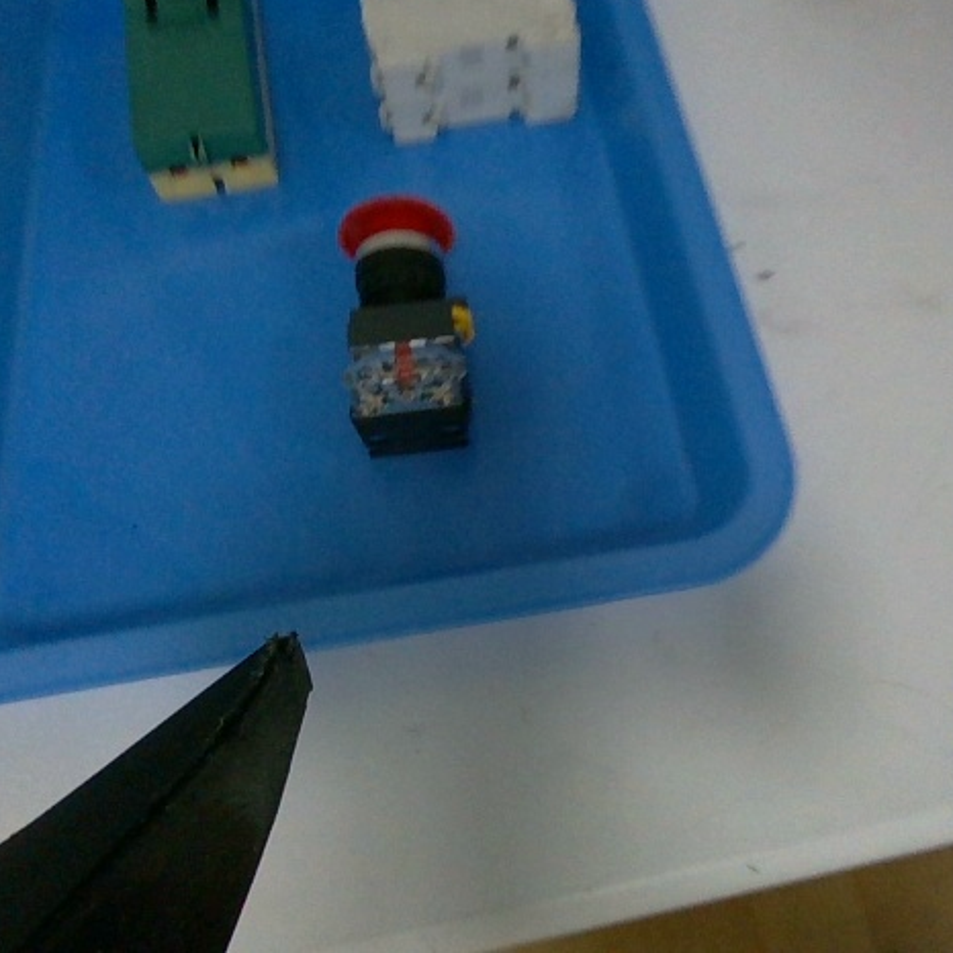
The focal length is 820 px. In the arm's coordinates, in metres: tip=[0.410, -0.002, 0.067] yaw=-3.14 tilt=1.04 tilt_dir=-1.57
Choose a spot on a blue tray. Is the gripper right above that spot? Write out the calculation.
Blue tray: pixel (19, 485)
Spot straight below the gripper: (566, 811)
Gap right in the picture ~ -0.185 m
Gap up in the picture ~ 0.098 m
Picture right, in the arm's axes = (cos(yaw), sin(yaw)) = (cos(-3.14), sin(-3.14)) = (-1.000, -0.002)
Picture up, in the arm's axes = (-sin(yaw), cos(yaw)) = (0.002, -1.000)
Move = gap right * picture right + gap up * picture up = -0.185 * (-1.000, -0.002) + 0.098 * (0.002, -1.000) = (0.185, -0.098) m
New position = tip + move = (0.410, -0.002) + (0.185, -0.098) = (0.595, -0.100) m
Distance to move = sqrt(0.185**2 + (-0.098)**2) = 0.209 m
Lined up (within 0.02 m)? 0.209 >= 0.02, so no
